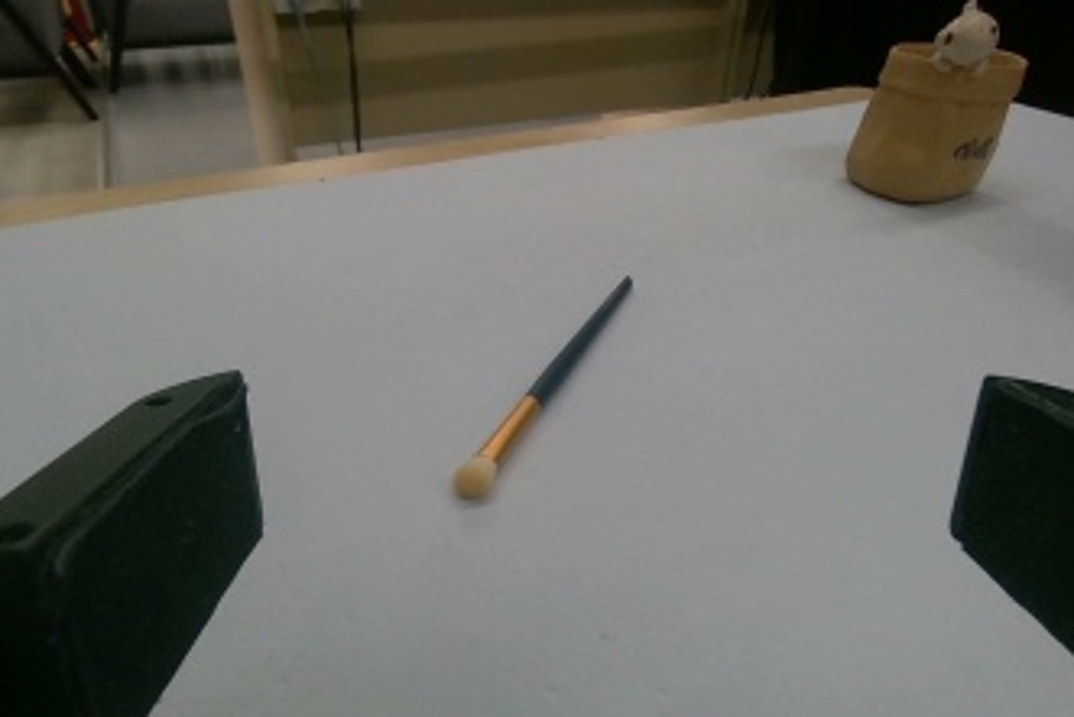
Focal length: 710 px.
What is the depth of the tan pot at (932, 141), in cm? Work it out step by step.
Real size ~ 7.5 cm
Edge pixels: (881, 79), (1000, 130)
Size in the image = sqrt((1000 - 881)**2 + (130 - 79)**2) = 129 px
Depth = focal length * real size / size in the image = 710 * 7.5 / 129 = 41.3 cm
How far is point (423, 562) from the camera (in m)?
0.197
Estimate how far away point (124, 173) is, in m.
2.333
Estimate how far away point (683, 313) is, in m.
0.312
